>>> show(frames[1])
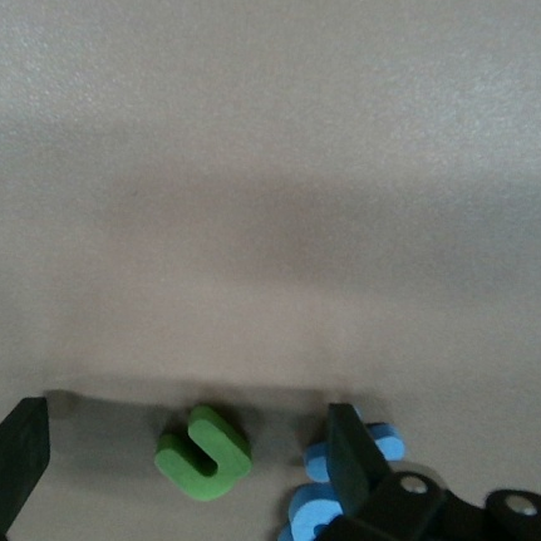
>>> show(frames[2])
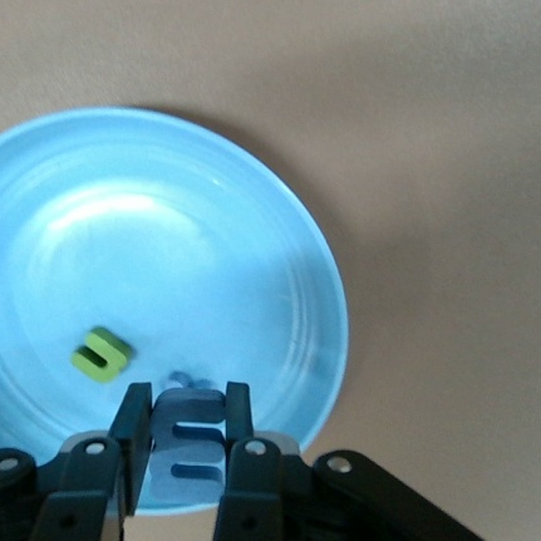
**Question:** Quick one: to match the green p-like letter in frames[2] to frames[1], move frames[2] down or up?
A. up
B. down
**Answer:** B

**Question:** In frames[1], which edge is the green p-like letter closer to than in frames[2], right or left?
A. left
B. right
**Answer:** B

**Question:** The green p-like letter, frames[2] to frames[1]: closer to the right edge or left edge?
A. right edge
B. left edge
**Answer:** A

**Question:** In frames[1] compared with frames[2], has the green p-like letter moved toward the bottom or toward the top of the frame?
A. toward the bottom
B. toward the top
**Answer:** A

